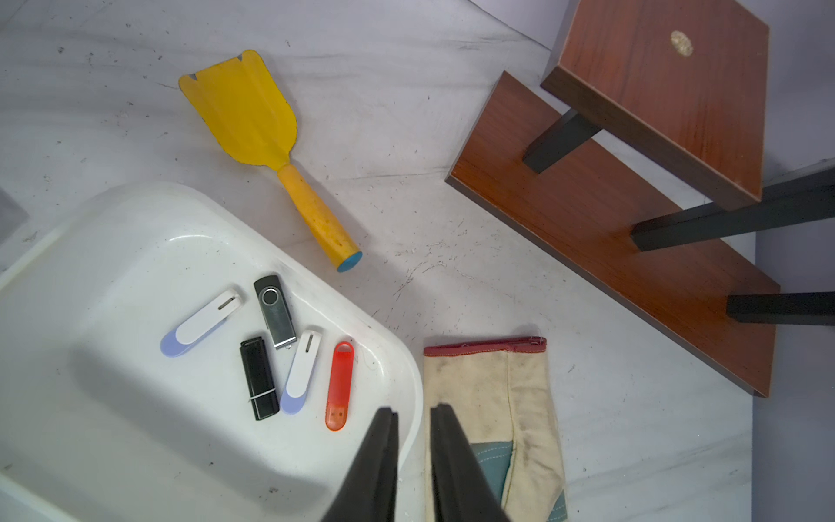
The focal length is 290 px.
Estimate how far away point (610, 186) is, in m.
0.348
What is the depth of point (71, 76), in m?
0.240
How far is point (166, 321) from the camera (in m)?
0.225
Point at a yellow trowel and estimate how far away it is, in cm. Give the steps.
Position in the image: (233, 93)
Endpoints: (215, 65), (355, 264)
Span in pixels = √((355 - 215)² + (264 - 65)²) = 243 px
True span ≈ 20.2 cm
Depth = focal length × true span / span in pixels = 290 × 20.2 / 243 = 24.1 cm
